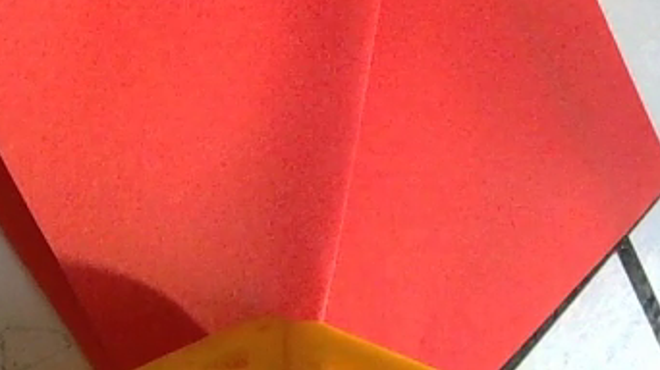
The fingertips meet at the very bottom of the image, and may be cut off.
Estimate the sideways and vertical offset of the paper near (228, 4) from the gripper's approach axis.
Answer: left 6 millimetres, up 40 millimetres
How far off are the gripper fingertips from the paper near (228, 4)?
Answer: 44 millimetres
